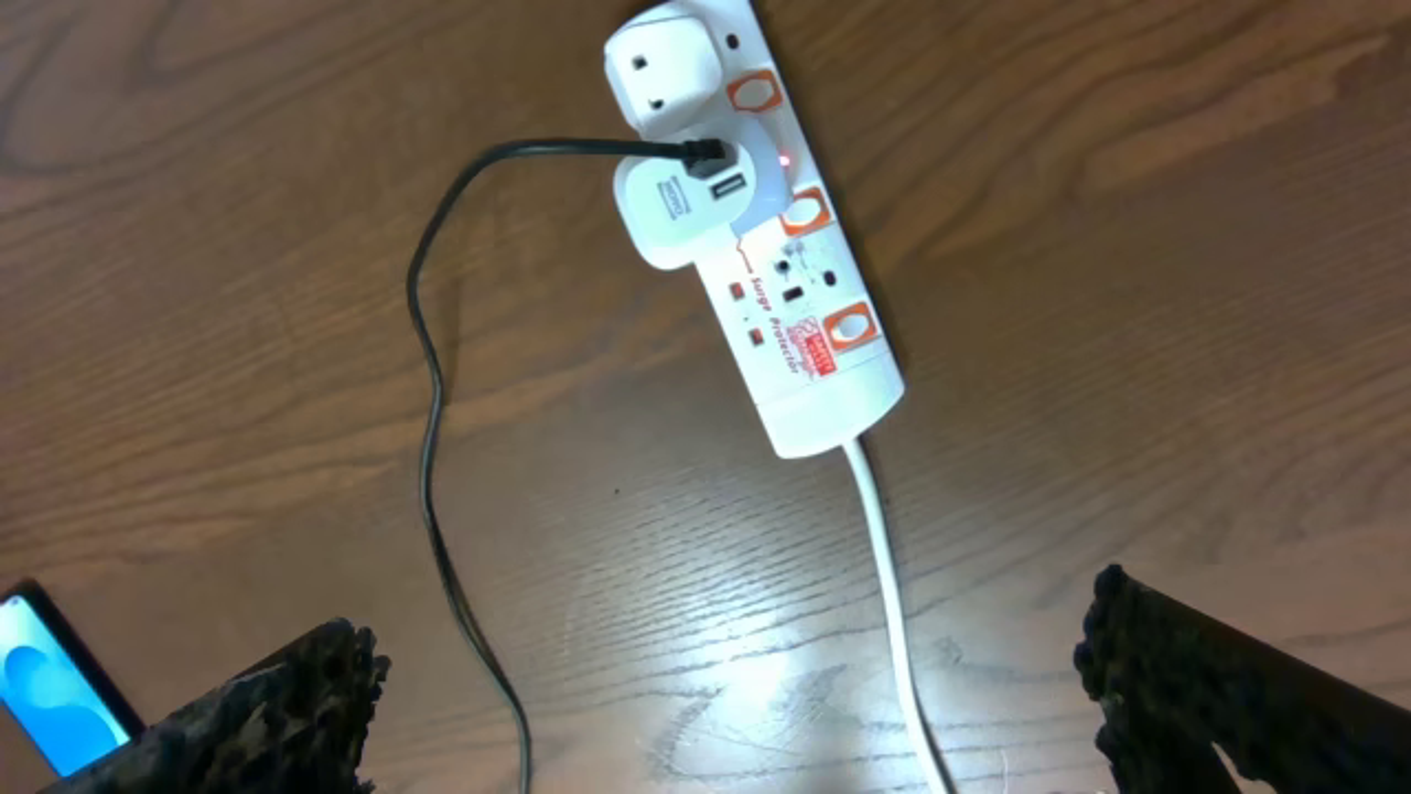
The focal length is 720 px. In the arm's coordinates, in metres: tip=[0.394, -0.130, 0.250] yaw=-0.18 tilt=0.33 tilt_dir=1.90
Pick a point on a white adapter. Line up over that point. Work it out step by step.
White adapter: at (671, 204)
Going straight down, the gripper lands at: (787, 400)
Gap right in the image ≈ -0.045 m
Gap up in the image ≈ 0.082 m
Image right, in the arm's axes = (cos(yaw), sin(yaw)) = (cos(-0.18), sin(-0.18)) = (0.984, -0.179)
Image up, in the arm's axes = (-sin(yaw), cos(yaw)) = (0.179, 0.984)
Move = gap right · image right + gap up · image up = -0.045 · (0.984, -0.179) + 0.082 · (0.179, 0.984) = (-0.030, 0.089) m
Goal = tip + move = (0.394, -0.130) + (-0.030, 0.089) = (0.364, -0.041) m
Length of the move = √((-0.030)² + 0.089²) = 0.094 m
Lined up before the move (within 0.02 m)? 0.094 ≥ 0.02, so no
